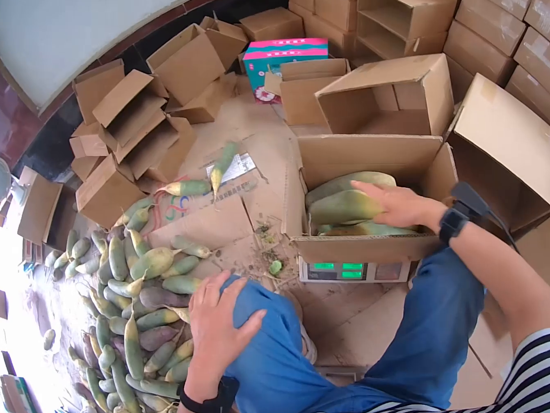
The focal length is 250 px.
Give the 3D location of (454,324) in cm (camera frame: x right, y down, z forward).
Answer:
(24.9, 17.8, 26.8)

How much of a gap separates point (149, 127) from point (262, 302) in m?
0.792

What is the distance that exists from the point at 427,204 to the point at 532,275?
0.200 metres

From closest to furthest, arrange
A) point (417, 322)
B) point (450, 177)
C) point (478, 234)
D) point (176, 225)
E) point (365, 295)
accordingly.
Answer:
point (478, 234)
point (417, 322)
point (450, 177)
point (365, 295)
point (176, 225)

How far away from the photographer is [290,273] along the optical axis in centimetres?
79.4

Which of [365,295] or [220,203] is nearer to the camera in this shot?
[365,295]

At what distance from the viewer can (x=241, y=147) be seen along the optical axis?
3.359 ft

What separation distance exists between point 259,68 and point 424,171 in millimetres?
741

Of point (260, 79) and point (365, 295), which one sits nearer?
point (365, 295)

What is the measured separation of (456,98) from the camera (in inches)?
24.49

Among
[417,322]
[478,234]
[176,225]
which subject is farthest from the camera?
[176,225]

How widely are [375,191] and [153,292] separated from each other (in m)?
0.736

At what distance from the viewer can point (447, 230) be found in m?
0.291

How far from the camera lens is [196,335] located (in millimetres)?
307

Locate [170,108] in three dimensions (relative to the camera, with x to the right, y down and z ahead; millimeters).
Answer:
(-509, -445, 1055)

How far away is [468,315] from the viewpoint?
0.263 meters

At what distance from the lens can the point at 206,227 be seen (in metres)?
0.898

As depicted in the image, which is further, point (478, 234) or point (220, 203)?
point (220, 203)

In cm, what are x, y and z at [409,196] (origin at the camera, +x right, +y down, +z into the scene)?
(21.6, -1.4, 36.6)

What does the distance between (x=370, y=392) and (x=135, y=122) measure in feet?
3.552

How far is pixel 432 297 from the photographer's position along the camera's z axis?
306 mm

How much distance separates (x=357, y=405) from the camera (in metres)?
0.292

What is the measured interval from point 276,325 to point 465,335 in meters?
0.303
